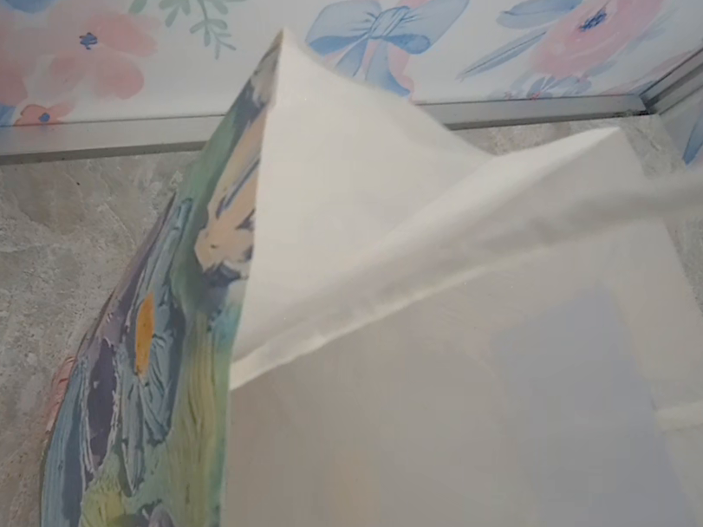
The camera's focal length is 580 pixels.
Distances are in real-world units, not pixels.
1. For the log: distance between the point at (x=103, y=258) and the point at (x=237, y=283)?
Around 0.293 m.
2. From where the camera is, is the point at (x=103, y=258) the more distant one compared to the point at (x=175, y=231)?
yes
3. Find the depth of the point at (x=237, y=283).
0.102 m.
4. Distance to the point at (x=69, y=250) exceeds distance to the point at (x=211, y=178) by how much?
0.218 m behind.
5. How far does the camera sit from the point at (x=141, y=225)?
I'd say 0.386 m.
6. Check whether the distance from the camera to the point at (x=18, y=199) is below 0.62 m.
yes
